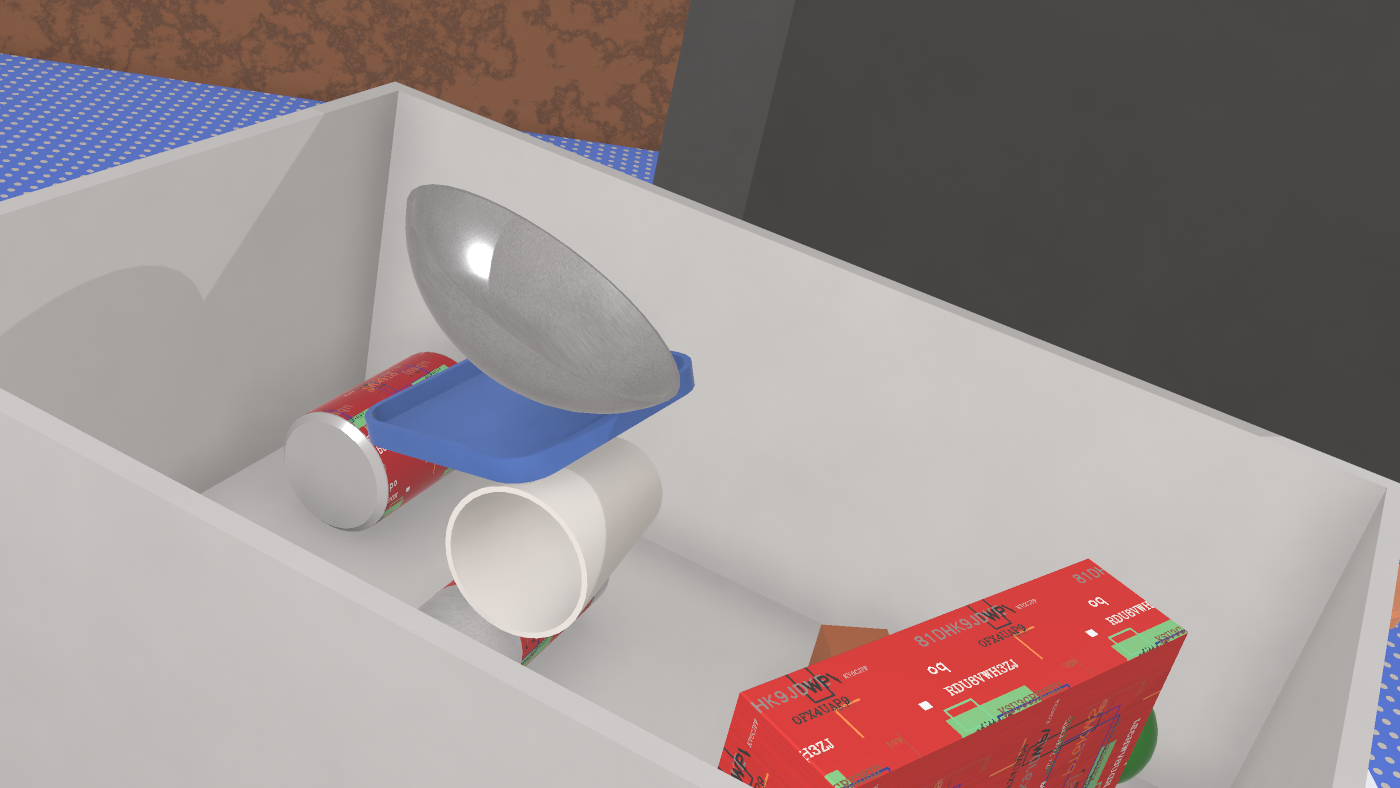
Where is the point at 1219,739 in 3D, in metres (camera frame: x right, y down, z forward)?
(0.276, 0.184, 0.799)

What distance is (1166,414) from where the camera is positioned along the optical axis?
0.748m

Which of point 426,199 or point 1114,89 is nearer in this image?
point 426,199

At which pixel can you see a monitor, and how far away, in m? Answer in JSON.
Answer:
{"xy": [1116, 185], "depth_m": 0.865}

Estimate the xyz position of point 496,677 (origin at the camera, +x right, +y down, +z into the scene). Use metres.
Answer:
(-0.063, 0.088, 0.468)

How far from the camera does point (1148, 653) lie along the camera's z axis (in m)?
0.647

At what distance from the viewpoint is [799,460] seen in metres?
0.856

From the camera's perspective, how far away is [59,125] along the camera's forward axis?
3318mm

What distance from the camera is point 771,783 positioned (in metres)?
0.560

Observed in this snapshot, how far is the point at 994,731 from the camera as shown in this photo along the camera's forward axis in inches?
23.08

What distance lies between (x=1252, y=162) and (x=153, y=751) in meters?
0.631

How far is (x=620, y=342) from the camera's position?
0.794m

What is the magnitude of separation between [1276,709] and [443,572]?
0.452 meters

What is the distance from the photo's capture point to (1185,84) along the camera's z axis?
2.719ft

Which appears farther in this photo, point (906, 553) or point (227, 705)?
point (906, 553)

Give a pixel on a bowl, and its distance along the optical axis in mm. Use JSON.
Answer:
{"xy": [532, 307], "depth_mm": 795}

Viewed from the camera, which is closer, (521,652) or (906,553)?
(521,652)

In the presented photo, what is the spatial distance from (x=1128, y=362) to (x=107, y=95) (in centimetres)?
316.0

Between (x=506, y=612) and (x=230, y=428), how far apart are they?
0.235 meters
